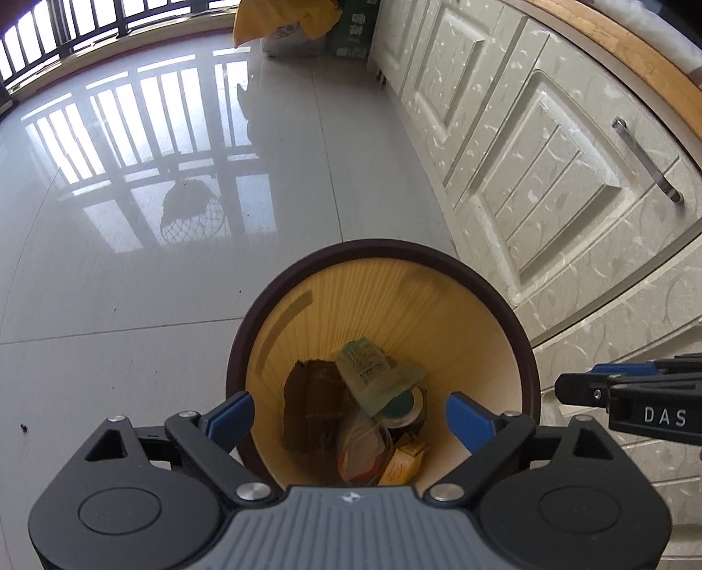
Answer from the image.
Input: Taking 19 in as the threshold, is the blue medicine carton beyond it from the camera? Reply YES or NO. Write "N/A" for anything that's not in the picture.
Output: N/A
Input: Tell me how far into the scene the point at (349,272) sits, measured from the camera. Answer in a sentence.
Output: The point at (349,272) is at a depth of 11.7 in.
Input: Point to the pale blue-green printed wrapper. Write "N/A" for anything that's not in the picture.
Output: (373,371)
Input: Which has more distance from the camera: the brown crumpled bag or the point at (327,290)? Answer in a sentence. Write "N/A" for anything that's not in the picture.
Output: Looking at the point at (327,290) and the brown crumpled bag, the one further back is the brown crumpled bag.
Input: Nearer to camera: the point at (304,271), or the point at (198,197)? Answer in a sentence.
Output: The point at (304,271) and the point at (198,197) differ in depth, and the closer of them is the point at (304,271).
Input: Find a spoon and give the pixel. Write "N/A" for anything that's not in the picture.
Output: N/A
Input: Is a yellow carton in the frame? Reply YES or NO.
Output: YES
Input: Guess how far the glossy tiled floor at (132,316) is from the lens. Answer in a sentence. Write "N/A" for anything that's not in the picture.
Output: Along the camera's viewing axis, the glossy tiled floor at (132,316) is 19.1 in out.
